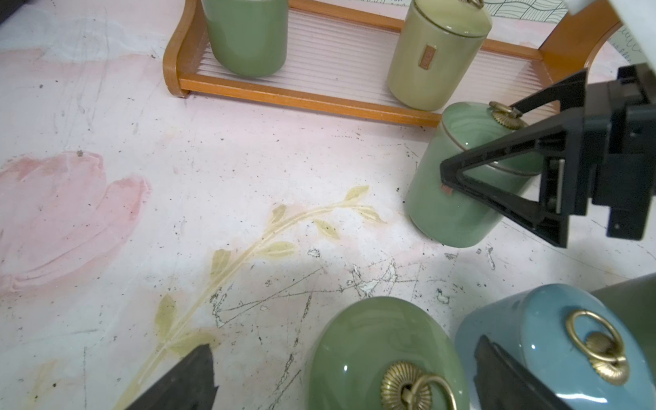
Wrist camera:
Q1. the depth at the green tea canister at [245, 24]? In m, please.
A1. 0.237 metres.

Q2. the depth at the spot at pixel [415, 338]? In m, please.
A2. 0.122 metres.

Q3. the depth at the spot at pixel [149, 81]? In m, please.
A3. 0.284 metres.

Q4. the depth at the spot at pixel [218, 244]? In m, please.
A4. 0.217 metres.

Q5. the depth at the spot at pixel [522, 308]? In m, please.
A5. 0.146 metres.

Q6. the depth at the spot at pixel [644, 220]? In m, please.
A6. 0.120 metres.

